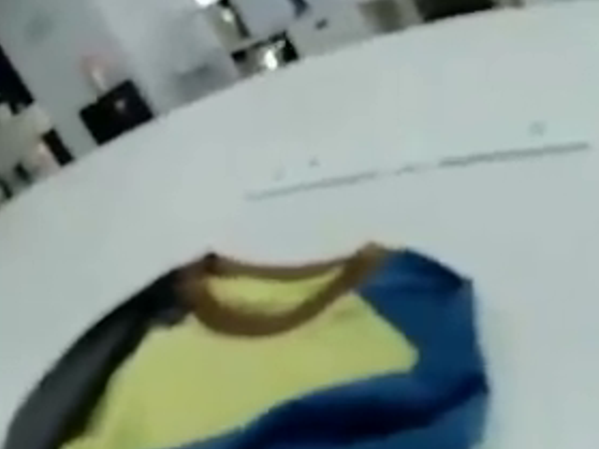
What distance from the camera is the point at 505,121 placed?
35.0 centimetres

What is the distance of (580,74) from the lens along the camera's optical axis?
381mm

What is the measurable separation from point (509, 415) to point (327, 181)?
26.4 centimetres

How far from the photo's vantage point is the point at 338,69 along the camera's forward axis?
75.4 centimetres

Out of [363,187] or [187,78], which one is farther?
[187,78]

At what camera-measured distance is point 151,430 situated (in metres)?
0.206

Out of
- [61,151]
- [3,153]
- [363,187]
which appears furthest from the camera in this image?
[3,153]

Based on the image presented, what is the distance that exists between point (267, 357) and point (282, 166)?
26.4 cm

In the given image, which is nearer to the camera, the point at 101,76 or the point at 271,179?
the point at 271,179

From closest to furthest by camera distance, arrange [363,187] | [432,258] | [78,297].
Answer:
1. [432,258]
2. [363,187]
3. [78,297]

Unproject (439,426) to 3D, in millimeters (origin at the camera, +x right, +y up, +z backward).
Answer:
(49, -67, -137)

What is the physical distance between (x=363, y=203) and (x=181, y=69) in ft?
8.875

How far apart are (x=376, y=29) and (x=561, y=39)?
1.893 metres

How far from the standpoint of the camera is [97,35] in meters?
2.451

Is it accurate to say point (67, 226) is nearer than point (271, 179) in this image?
No

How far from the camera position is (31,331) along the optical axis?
40.0cm

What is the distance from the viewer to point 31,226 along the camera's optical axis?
87.8 cm

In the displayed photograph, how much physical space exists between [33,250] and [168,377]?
59.2cm

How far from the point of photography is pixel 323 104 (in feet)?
1.952

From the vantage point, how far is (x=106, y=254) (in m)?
0.478

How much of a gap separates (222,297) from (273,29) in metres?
2.318

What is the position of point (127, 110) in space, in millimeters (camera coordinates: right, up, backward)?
(-1004, 715, -2508)

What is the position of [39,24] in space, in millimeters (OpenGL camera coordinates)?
(-1689, 1452, -2483)
